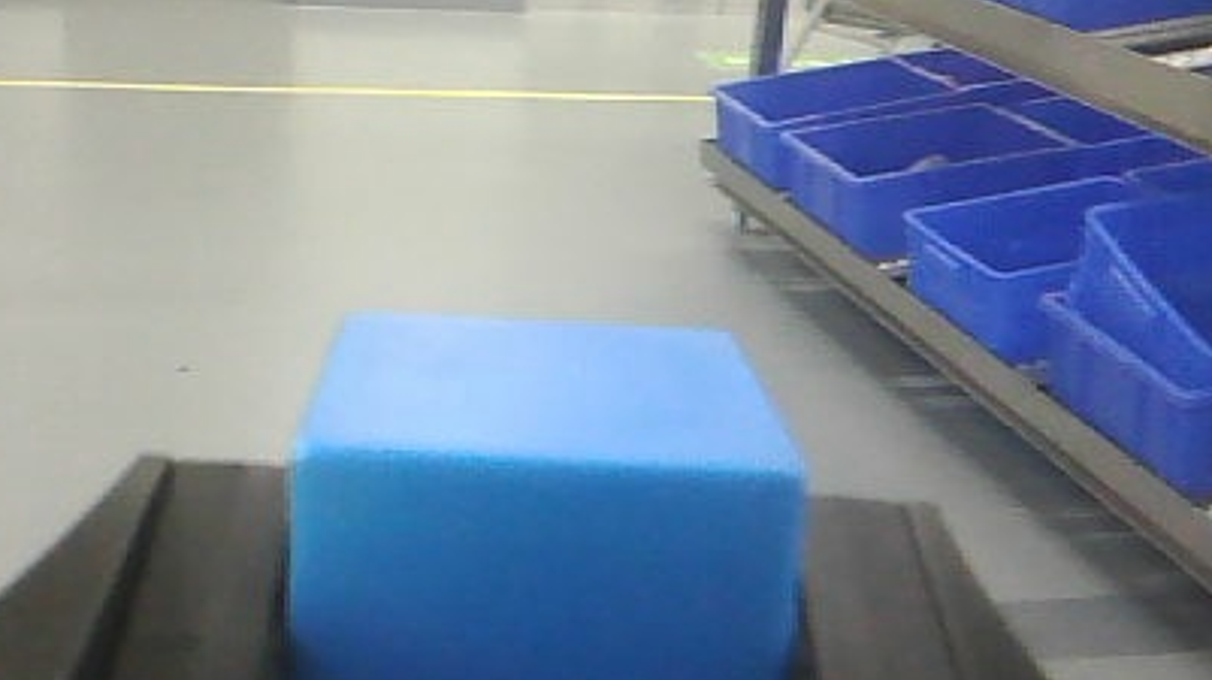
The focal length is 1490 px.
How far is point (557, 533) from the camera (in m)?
0.091
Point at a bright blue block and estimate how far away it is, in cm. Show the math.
Location: (548, 515)
Edges: (290, 604), (794, 623)
Size in the image = sqrt((794 - 290)**2 + (623 - 604)**2) = 504 px
Physical size ~ 3.2 cm
Distance = focal length * physical size / size in the image = 1490 * 3.2 / 504 = 9.5 cm
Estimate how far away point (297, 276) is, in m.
2.986
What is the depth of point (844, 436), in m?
2.486
